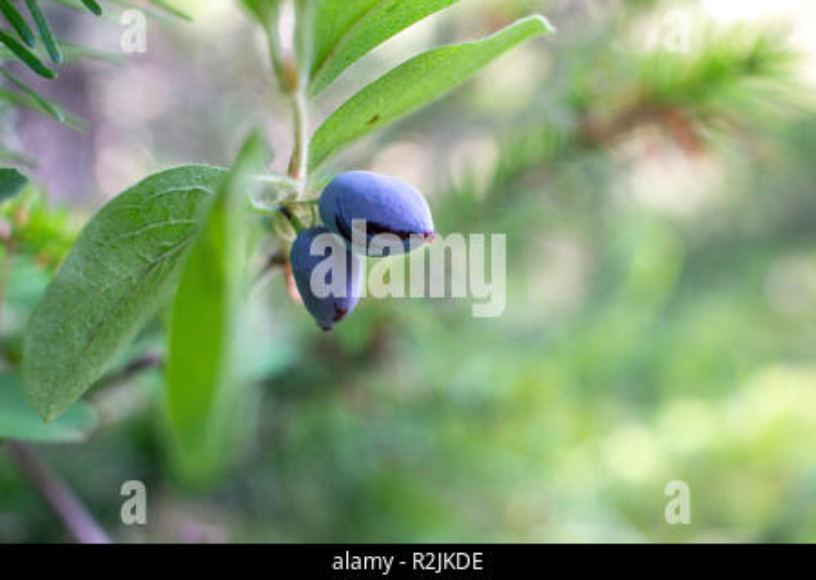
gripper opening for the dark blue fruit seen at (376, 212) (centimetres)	1
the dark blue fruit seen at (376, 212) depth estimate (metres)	0.12
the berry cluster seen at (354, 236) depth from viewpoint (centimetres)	12
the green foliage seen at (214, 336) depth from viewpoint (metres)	0.09
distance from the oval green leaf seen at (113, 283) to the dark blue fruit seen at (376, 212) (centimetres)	3
